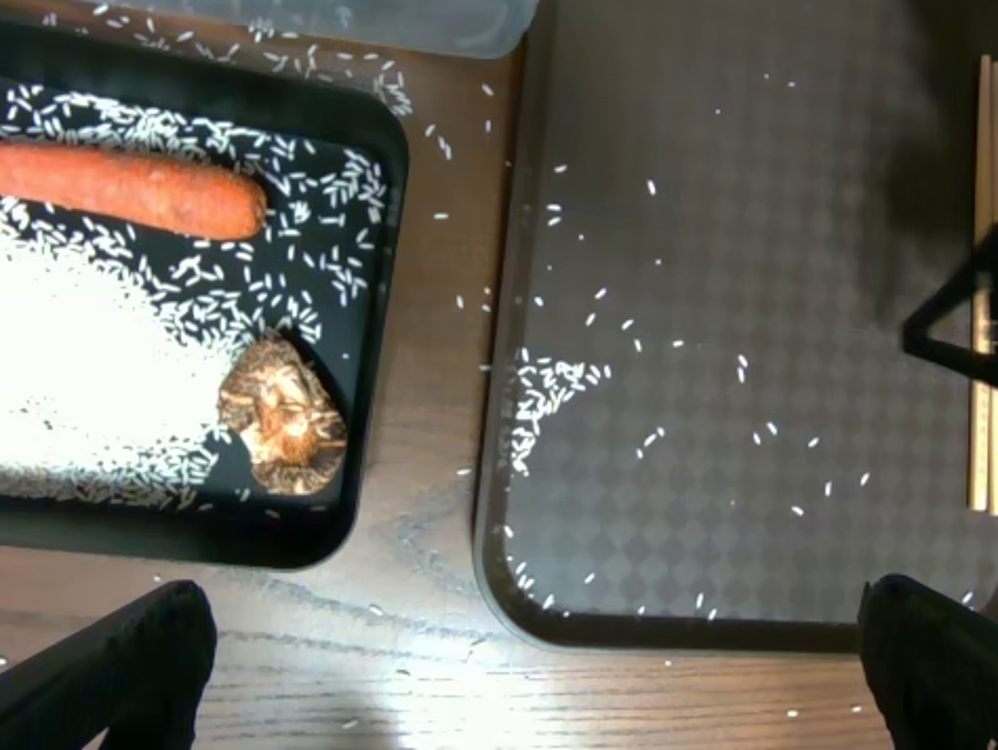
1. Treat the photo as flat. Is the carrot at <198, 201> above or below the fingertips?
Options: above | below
above
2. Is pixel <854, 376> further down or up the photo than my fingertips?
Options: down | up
up
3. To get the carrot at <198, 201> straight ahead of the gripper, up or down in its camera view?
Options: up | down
up
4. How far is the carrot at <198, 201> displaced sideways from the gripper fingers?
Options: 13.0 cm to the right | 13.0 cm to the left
13.0 cm to the left
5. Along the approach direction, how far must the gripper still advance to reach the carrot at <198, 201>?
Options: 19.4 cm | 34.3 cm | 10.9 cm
19.4 cm
